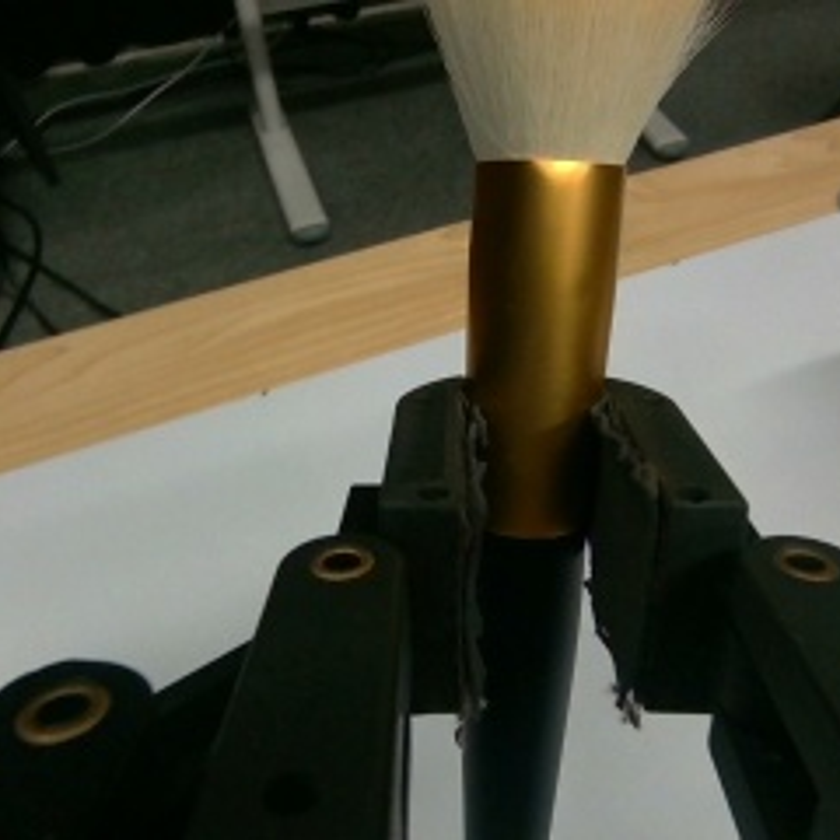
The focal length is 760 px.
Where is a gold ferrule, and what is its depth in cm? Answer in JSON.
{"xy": [547, 201], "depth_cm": 7.7}
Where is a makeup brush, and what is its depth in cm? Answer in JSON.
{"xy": [565, 64], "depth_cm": 7.4}
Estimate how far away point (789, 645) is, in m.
0.058
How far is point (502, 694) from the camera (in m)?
0.094
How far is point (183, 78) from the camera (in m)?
1.813
